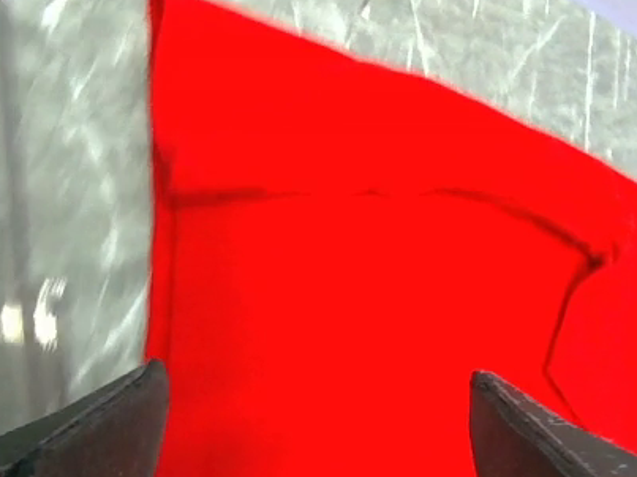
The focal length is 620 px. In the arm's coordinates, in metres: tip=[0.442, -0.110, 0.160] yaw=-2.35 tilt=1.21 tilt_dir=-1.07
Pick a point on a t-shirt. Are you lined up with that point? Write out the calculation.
T-shirt: at (372, 240)
Going straight down, the gripper lands at: (122, 408)
Gap right in the picture ≈ 0.132 m
Gap up in the picture ≈ 0.102 m
Picture right, in the arm's axes = (cos(yaw), sin(yaw)) = (cos(-2.35), sin(-2.35)) = (-0.703, -0.711)
Picture up, in the arm's axes = (-sin(yaw), cos(yaw)) = (0.711, -0.703)
Move = gap right × picture right + gap up × picture up = 0.132 × (-0.703, -0.711) + 0.102 × (0.711, -0.703) = (-0.020, -0.166) m
Target = tip + move = (0.442, -0.110) + (-0.020, -0.166) = (0.422, -0.276) m
Length of the move = √((-0.020)² + (-0.166)²) = 0.167 m
Lined up (within 0.02 m)? 0.167 ≥ 0.02, so no
